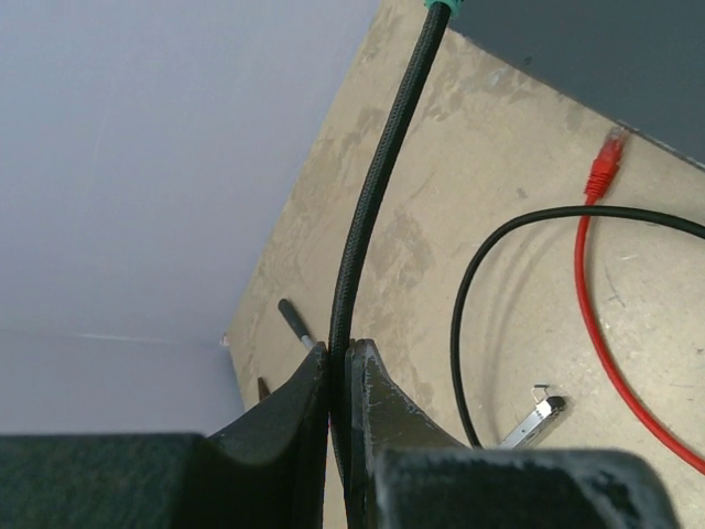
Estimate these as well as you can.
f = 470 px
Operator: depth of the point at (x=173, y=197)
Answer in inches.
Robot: 24.4
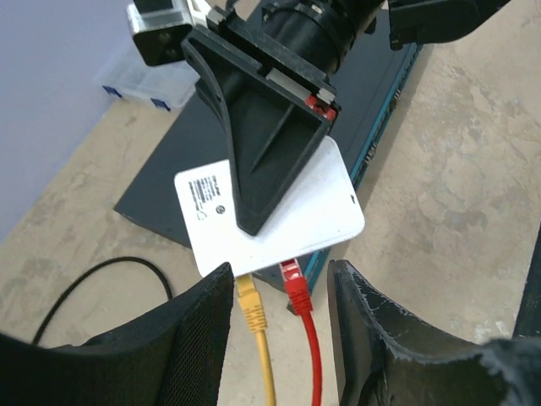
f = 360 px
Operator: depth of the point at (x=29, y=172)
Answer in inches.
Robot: 24.3
